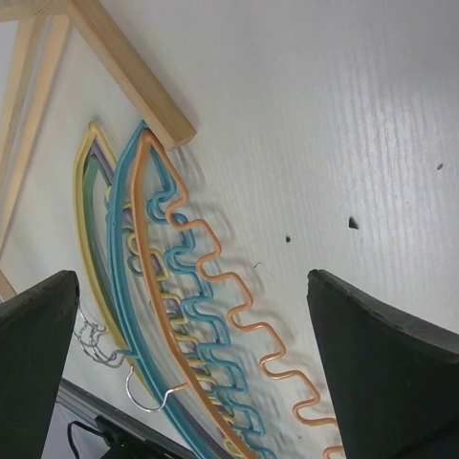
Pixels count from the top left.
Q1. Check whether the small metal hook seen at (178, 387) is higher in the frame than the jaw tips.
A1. No.

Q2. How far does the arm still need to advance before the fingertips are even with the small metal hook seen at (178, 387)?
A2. Approximately 54 millimetres.

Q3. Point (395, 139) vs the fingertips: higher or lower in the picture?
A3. Higher.

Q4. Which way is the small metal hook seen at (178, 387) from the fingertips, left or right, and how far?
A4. Left by 15 millimetres.

